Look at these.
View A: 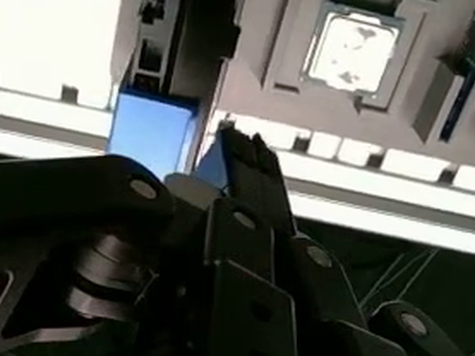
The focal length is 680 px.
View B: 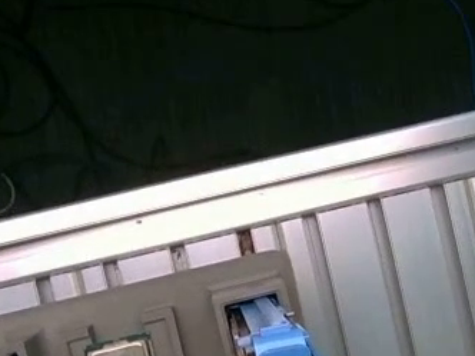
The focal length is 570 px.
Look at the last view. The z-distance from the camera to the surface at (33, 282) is 33 cm.
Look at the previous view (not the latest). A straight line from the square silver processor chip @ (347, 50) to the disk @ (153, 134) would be 16 cm long.
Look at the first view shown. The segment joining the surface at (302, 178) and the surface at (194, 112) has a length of 20 cm.
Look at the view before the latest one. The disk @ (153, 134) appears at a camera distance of 18 cm.
